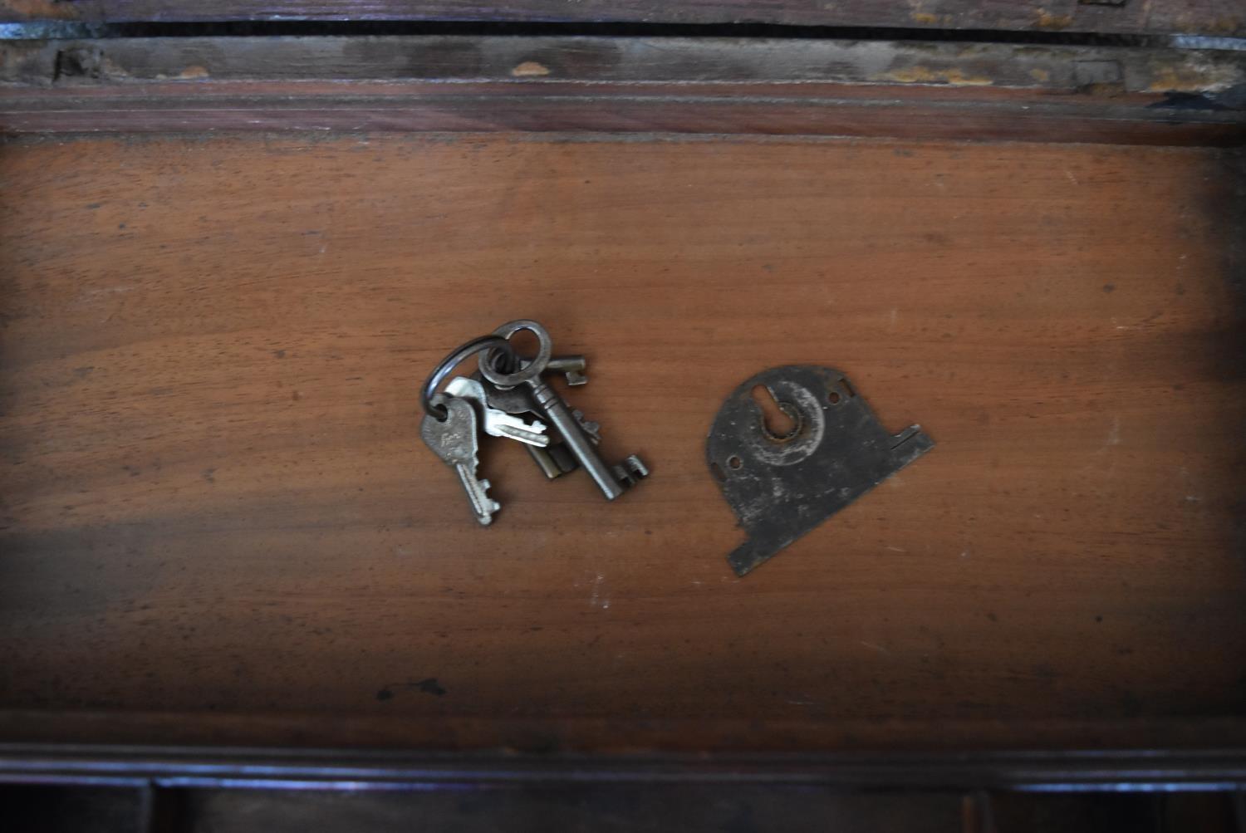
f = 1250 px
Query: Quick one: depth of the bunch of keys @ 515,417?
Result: around 33.0 cm
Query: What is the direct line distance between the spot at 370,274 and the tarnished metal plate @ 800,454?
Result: around 12.8 cm
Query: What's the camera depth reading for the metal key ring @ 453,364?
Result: around 32.4 cm
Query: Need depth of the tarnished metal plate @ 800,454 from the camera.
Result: around 33.5 cm
